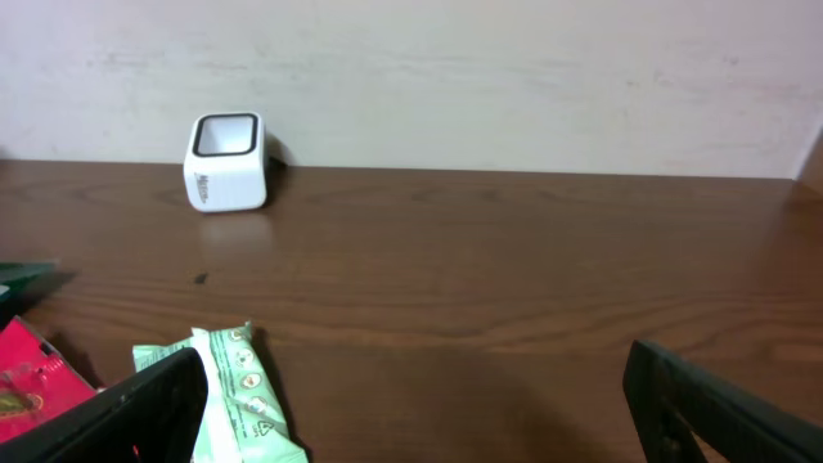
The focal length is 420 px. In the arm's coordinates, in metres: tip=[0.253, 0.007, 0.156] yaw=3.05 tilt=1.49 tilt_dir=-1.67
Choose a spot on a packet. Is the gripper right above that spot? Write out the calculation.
Packet: pixel (244, 432)
Spot straight below the gripper: below the image
Offset right in the image ≈ -0.092 m
Offset up in the image ≈ 0.081 m
Image right, in the arm's axes = (cos(yaw), sin(yaw)) = (cos(3.05), sin(3.05)) = (-0.996, 0.091)
Image up, in the arm's axes = (-sin(yaw), cos(yaw)) = (-0.091, -0.996)
Move = offset right × image right + offset up × image up = -0.092 × (-0.996, 0.091) + 0.081 × (-0.091, -0.996) = (0.084, -0.089) m
Goal = tip + move = (0.253, 0.007) + (0.084, -0.089) = (0.337, -0.082) m
Length of the move = √(0.084² + (-0.089)²) = 0.122 m
Lined up (within 0.02 m)? 0.122 ≥ 0.02, so no
